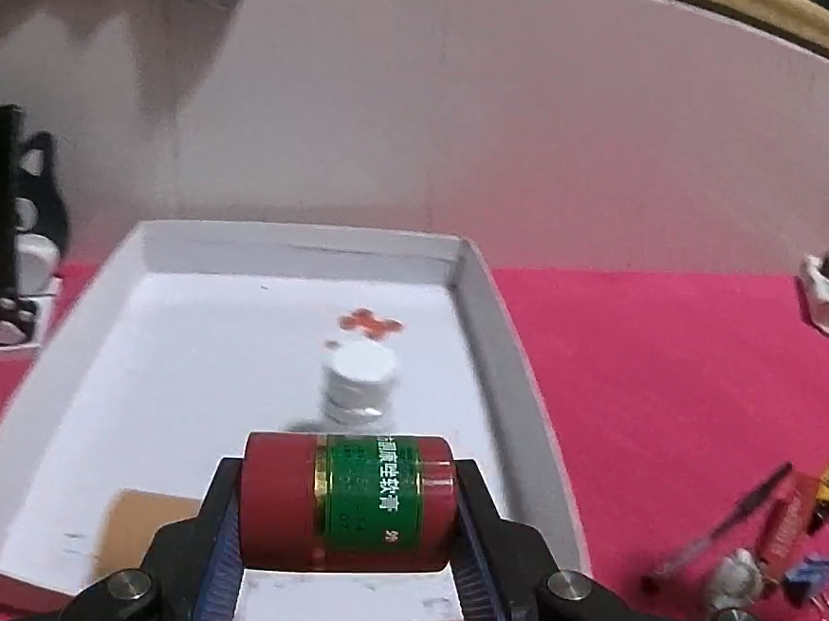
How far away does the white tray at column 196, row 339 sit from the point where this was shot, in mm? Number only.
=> 370
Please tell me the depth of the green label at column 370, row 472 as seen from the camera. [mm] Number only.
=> 103
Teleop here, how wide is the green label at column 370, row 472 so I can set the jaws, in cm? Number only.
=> 1.7
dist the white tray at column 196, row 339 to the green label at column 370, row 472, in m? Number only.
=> 0.285
